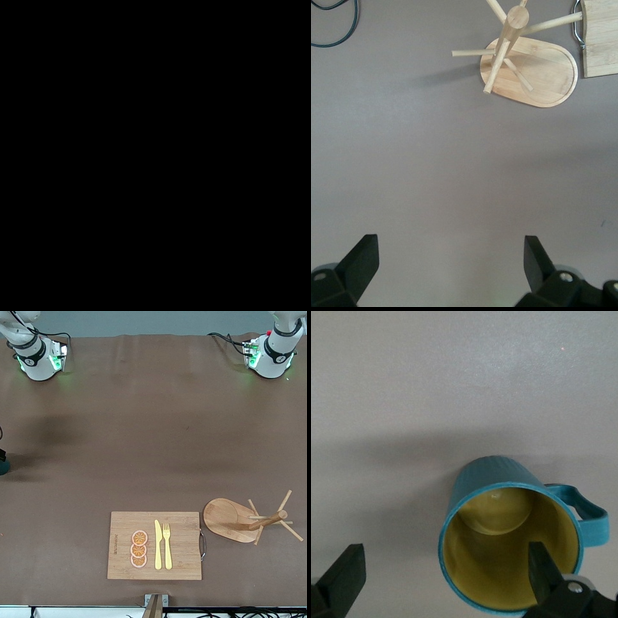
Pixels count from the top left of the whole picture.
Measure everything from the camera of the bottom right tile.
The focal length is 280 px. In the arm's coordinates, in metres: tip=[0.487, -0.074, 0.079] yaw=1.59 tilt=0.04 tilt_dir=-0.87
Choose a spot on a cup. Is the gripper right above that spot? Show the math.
Cup: pixel (509, 549)
Spot straight below the gripper: (446, 547)
Offset right in the image ≈ 0.045 m
Offset up in the image ≈ -0.033 m
Image right, in the arm's axes = (cos(yaw), sin(yaw)) = (cos(1.59), sin(1.59)) = (-0.019, 1.000)
Image up, in the arm's axes = (-sin(yaw), cos(yaw)) = (-1.000, -0.019)
Move = offset right * image right + offset up * image up = 0.045 * (-0.019, 1.000) + (-0.033) * (-1.000, -0.019) = (0.032, 0.046) m
Target = tip + move = (0.487, -0.074) + (0.032, 0.046) = (0.519, -0.028) m
Length of the move = sqrt(0.032^2 + 0.046^2) = 0.056 m
Lined up (within 0.02 m)? 0.056 >= 0.02, so no
